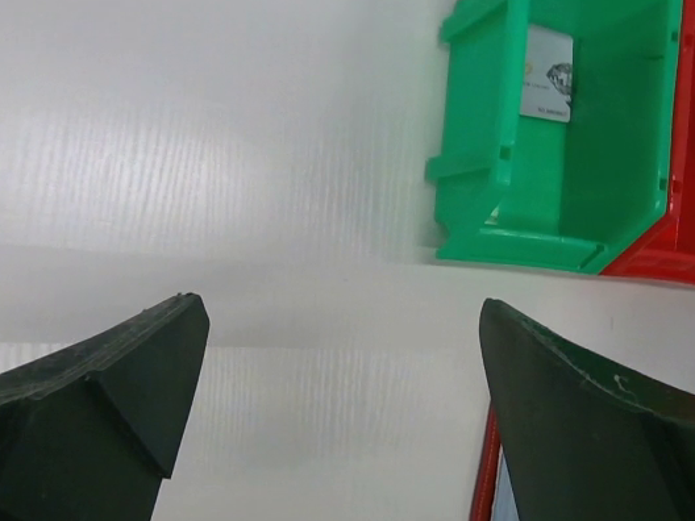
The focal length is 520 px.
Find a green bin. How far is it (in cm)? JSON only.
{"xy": [533, 191], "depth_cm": 35.8}
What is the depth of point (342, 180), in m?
0.31
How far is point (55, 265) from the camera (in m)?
0.26
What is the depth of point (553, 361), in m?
0.09
